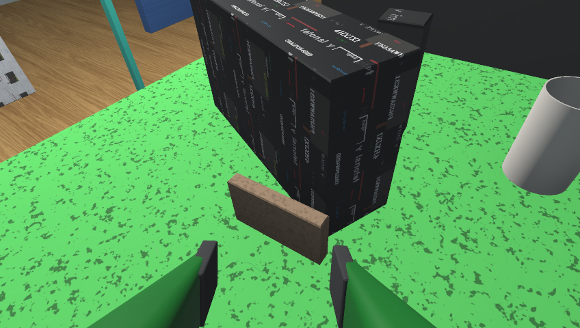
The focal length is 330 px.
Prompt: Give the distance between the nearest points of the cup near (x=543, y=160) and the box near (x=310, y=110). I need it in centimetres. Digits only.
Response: 10.6

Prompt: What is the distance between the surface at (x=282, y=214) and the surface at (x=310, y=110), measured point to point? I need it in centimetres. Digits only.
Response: 6.9

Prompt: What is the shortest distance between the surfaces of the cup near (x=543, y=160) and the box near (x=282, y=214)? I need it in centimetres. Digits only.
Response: 16.5

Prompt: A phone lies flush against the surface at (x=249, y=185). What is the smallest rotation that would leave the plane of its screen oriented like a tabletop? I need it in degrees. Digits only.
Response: 0

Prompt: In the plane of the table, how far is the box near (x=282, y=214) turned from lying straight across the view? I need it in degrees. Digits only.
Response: 34

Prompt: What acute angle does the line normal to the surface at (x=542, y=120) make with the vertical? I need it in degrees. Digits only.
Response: 90

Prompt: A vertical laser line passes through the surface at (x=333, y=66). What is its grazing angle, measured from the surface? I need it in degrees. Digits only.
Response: 90

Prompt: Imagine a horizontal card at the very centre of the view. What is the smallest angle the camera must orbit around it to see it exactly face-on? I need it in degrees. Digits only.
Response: 47

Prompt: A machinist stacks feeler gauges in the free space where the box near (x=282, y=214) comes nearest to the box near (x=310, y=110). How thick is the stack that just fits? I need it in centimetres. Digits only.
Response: 0.9

